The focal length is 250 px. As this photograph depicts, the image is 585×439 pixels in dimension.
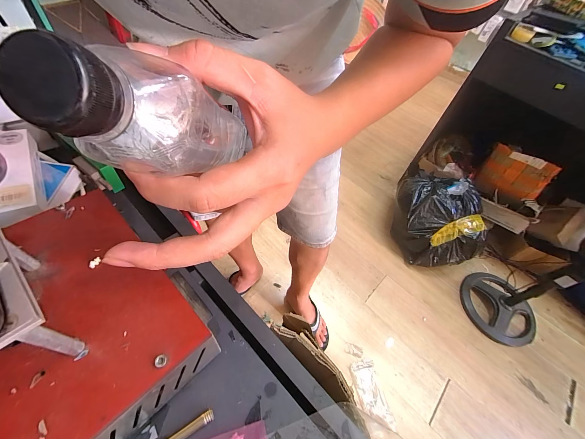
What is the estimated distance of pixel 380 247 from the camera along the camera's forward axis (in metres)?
1.269

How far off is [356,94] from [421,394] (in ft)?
3.554

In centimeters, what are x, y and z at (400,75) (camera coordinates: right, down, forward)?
(11.1, -14.7, 25.7)

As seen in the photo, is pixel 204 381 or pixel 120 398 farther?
pixel 204 381

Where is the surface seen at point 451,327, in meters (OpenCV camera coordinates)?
(0.670, 0.453, 1.049)

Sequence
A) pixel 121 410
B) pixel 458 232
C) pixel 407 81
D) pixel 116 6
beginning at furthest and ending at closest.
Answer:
1. pixel 458 232
2. pixel 407 81
3. pixel 116 6
4. pixel 121 410

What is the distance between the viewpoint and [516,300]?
109.5 cm

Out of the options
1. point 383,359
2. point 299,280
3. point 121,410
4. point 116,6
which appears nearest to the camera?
point 121,410

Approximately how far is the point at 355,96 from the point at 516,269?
1487mm

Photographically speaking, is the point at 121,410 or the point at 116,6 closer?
the point at 121,410

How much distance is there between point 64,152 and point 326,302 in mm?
975

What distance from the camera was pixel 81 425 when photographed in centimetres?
12.7

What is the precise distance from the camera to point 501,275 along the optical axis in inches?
47.80

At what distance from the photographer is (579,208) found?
3.439 feet

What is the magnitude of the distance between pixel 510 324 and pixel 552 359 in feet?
0.597

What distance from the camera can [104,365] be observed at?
142 millimetres

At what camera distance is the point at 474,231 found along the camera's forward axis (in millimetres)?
1108

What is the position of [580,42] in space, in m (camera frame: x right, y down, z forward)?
(1.028, -0.631, 0.891)

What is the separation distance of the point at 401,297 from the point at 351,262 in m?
0.262

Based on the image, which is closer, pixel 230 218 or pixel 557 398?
pixel 230 218

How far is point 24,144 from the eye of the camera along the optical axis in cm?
25.6

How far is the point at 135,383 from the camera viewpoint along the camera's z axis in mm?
140

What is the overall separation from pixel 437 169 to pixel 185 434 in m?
1.410
